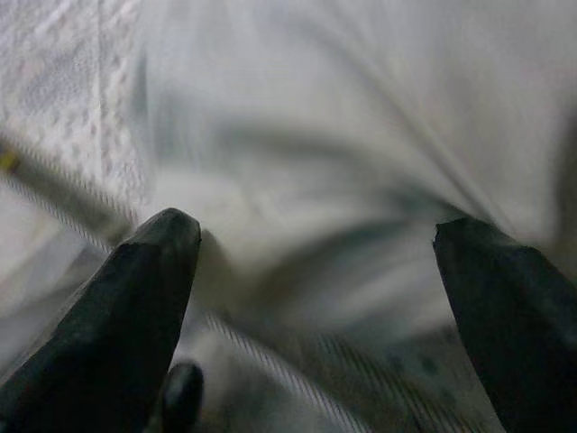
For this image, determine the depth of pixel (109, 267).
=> 68 mm
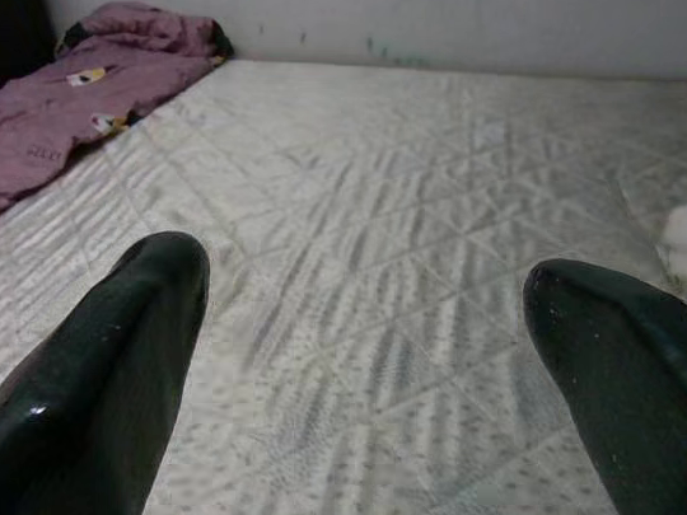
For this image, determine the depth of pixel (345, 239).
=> 724 mm
